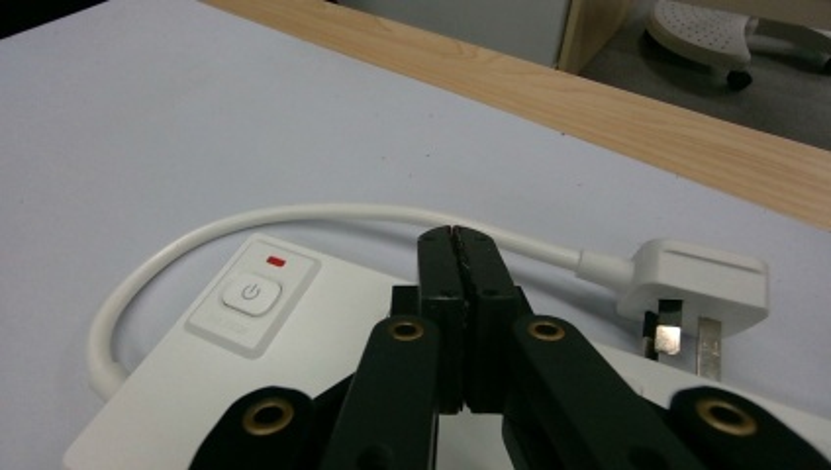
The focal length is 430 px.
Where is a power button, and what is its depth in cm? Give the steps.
Location: (251, 292)
Opposite edges: (244, 313), (258, 276)
Apparent size = √((258 - 244)² + (313 - 276)²) = 40 px
True size ≈ 1.3 cm
Distance = focal length · true size / apparent size = 430 · 1.3 / 40 = 14.0 cm
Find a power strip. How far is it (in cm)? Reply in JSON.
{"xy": [275, 326], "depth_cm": 12.8}
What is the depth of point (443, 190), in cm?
20.1
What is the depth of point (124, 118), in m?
0.254
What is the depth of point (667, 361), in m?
0.138
